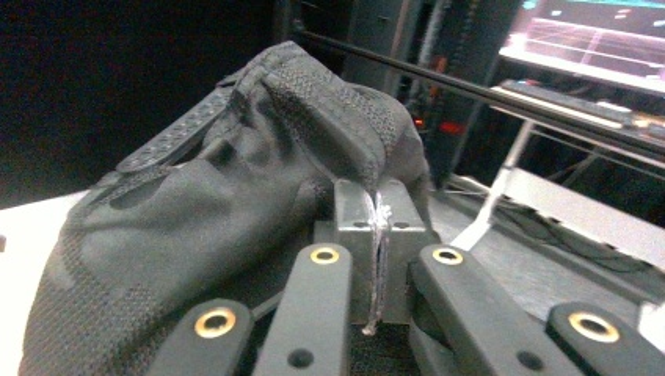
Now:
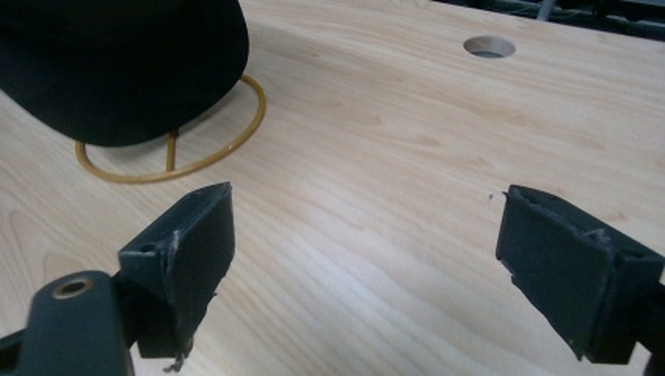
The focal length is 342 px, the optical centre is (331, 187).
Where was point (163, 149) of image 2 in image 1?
out of view
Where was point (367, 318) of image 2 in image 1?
out of view
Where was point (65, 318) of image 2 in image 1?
on the gripper
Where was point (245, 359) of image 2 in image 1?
out of view
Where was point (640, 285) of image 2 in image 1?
on the gripper
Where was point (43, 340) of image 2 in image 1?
on the gripper
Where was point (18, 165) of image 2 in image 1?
out of view
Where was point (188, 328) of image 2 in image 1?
on the gripper
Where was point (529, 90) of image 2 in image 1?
out of view
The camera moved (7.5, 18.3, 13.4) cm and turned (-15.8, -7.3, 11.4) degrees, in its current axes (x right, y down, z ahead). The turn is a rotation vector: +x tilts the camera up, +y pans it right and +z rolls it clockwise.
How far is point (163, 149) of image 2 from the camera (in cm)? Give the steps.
Match in image 1: out of view, so can't triangulate
Depth ≈ 27.1 cm
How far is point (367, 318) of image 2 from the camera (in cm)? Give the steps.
Match in image 1: out of view, so can't triangulate
Depth ≈ 16.9 cm
